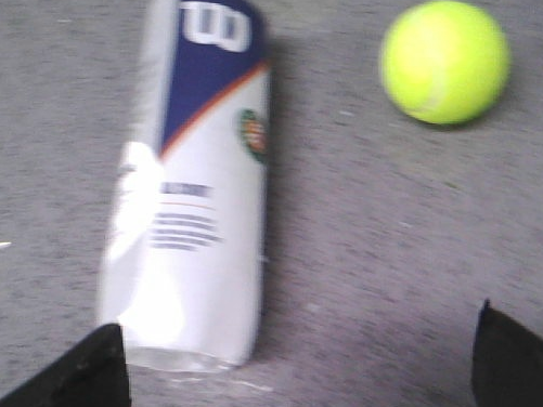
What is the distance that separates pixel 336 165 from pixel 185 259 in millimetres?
126

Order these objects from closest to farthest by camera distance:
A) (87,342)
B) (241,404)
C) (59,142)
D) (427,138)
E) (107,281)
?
(87,342)
(107,281)
(241,404)
(427,138)
(59,142)

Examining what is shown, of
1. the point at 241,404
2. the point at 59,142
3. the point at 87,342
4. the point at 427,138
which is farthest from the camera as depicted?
the point at 59,142

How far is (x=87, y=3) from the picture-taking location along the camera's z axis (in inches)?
16.83

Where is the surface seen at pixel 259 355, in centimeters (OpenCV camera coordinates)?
(-0.6, 7.8, 27.5)

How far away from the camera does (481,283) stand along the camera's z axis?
27.3cm

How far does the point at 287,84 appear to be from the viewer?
35.7cm

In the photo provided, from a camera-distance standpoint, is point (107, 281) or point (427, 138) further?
point (427, 138)

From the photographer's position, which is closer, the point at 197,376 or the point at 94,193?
the point at 197,376

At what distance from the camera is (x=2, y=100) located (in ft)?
1.285

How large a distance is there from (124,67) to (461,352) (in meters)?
0.291

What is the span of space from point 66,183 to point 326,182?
0.166 m

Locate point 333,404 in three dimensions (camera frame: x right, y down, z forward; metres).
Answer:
(0.030, 0.097, 0.258)

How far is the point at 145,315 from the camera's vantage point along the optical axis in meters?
0.224

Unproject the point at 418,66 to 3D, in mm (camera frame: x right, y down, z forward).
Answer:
(79, -74, 286)

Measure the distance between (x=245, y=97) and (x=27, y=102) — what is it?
18.9 centimetres

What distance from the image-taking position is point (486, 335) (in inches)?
4.18

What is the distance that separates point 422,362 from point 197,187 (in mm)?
138

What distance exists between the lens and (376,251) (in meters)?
0.290

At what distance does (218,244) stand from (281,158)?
0.343 ft

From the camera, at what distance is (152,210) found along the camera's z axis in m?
0.243

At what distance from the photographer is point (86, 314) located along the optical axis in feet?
0.989

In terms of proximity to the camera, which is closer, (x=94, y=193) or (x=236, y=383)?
(x=236, y=383)
